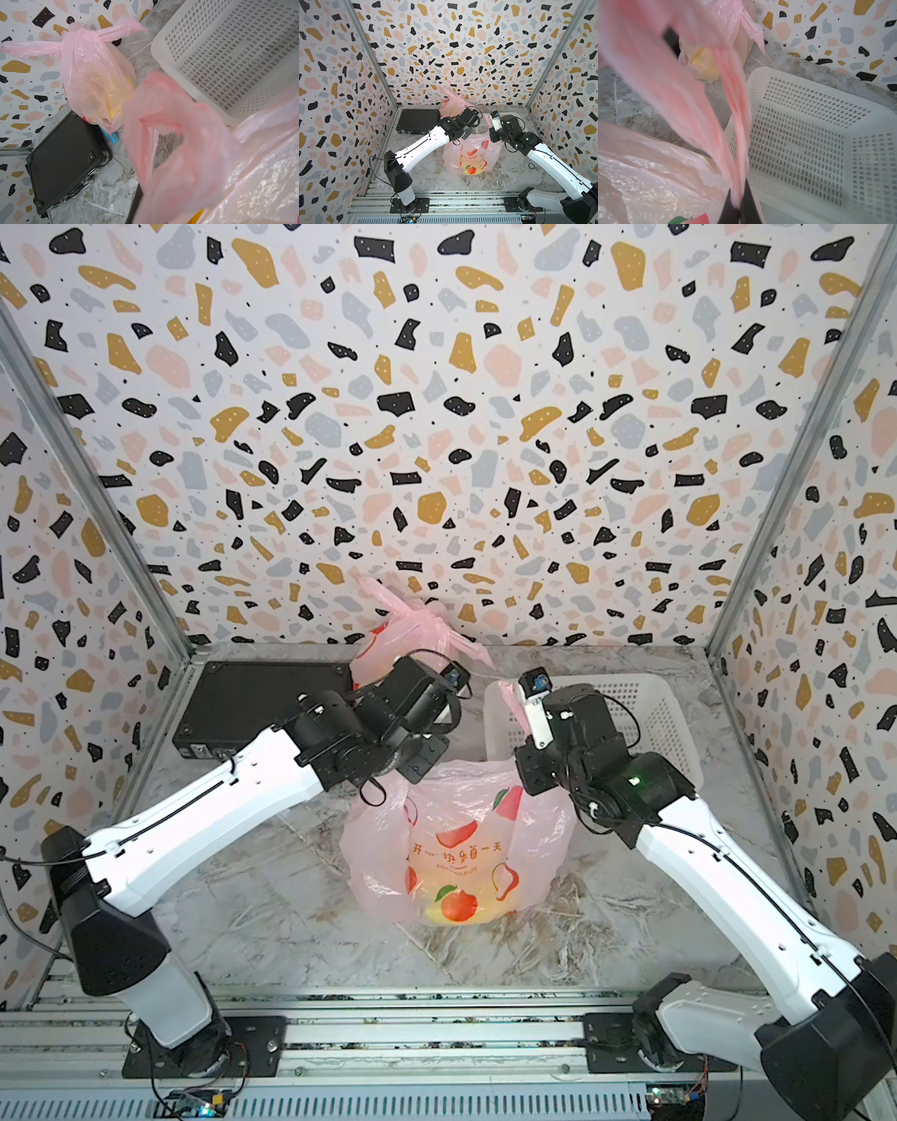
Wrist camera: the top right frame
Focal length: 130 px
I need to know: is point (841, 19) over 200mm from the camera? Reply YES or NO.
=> YES.
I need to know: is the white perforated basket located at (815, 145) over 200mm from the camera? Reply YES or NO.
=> YES.
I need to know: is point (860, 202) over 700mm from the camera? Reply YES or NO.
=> NO.
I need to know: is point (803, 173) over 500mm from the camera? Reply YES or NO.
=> NO.
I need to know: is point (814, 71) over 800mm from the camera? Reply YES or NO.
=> NO.
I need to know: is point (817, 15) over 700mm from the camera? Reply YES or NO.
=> NO.
